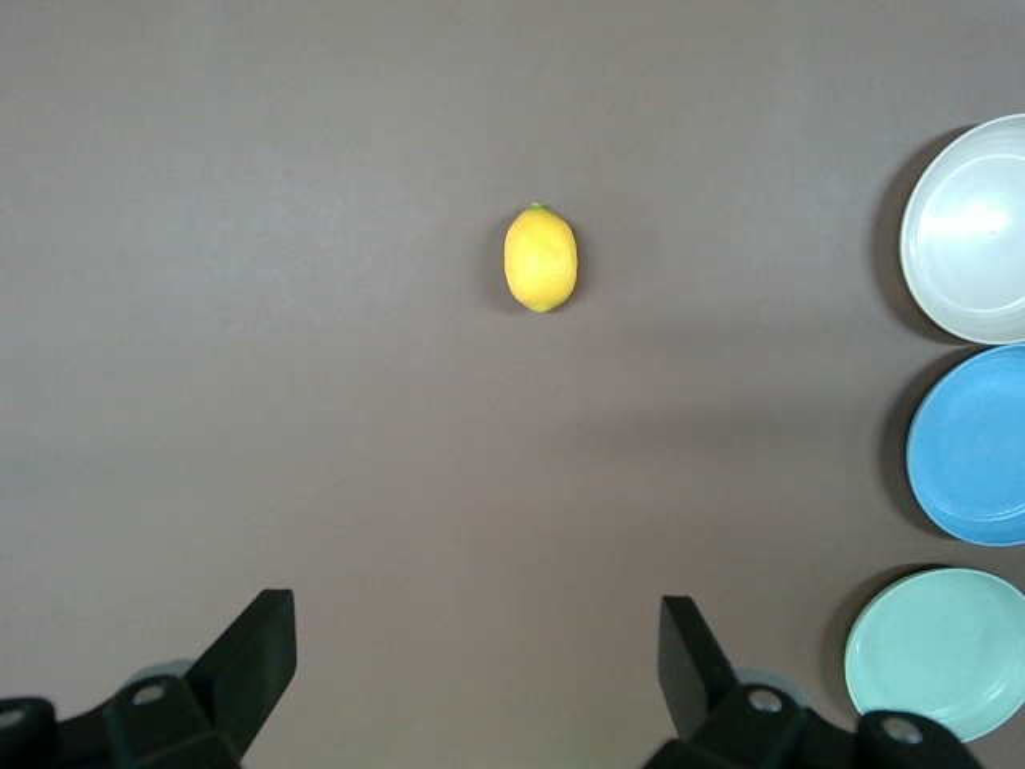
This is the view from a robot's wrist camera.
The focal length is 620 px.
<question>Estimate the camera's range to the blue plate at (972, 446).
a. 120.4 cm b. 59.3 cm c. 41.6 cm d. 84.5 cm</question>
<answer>b</answer>
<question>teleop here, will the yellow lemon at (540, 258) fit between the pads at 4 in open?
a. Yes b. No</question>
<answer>a</answer>
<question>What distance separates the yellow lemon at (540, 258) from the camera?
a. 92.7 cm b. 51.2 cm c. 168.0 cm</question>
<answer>b</answer>
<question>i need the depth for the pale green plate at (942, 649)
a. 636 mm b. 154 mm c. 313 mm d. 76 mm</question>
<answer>a</answer>
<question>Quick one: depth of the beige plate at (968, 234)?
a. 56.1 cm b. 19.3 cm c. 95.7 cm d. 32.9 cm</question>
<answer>a</answer>
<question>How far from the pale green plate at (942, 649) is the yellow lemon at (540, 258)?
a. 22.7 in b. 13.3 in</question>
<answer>a</answer>
